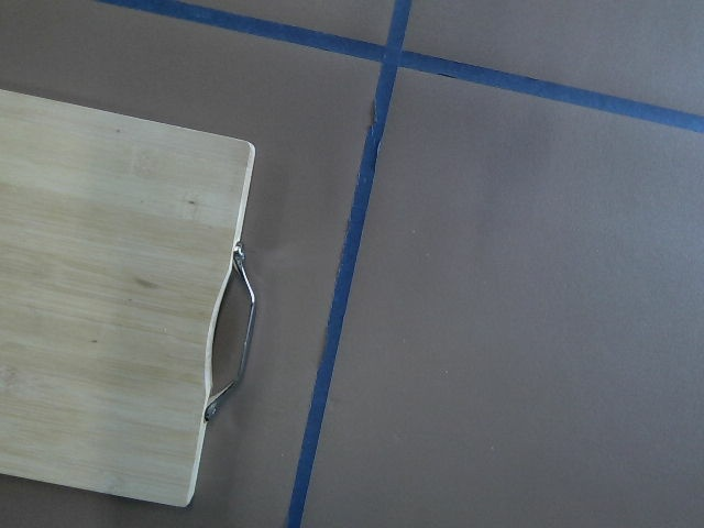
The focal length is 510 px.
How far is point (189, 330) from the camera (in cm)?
32.6
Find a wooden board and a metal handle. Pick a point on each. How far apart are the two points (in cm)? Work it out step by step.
Wooden board: pixel (123, 208), depth ≈ 31.5 cm
Metal handle: pixel (238, 257), depth ≈ 32.8 cm
Gap in the image plane ≈ 7.5 cm
Depth gap = 32.8 − 31.5 = 1.3 cm
Distance = √(gap in the image plane² + depth gap²) = √(7.5² + 1.3²) = 7.6 cm
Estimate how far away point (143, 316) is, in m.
0.323
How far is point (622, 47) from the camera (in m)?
0.327
